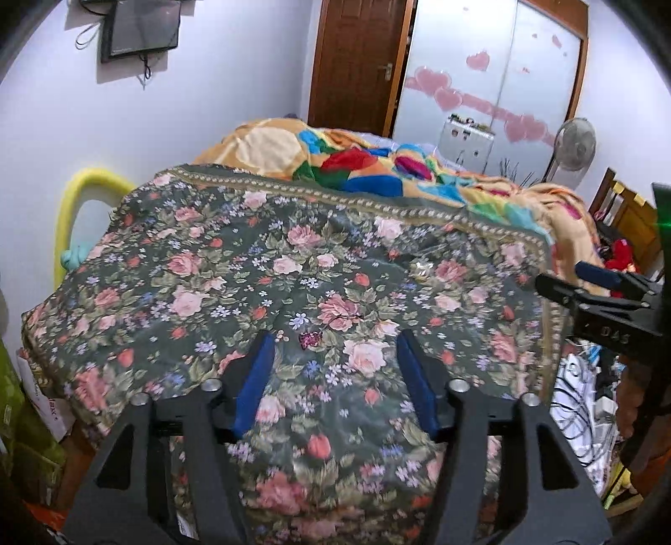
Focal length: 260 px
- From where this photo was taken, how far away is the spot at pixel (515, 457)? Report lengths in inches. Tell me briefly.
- Maybe 2.0 inches.
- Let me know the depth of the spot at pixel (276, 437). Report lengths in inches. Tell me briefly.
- It's roughly 8.6 inches from the lens.
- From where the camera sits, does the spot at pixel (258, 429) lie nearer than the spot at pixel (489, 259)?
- Yes
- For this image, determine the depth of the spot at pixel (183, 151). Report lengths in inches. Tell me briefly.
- It's about 44.0 inches away.
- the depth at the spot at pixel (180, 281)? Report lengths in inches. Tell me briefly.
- It's roughly 13.5 inches from the lens.
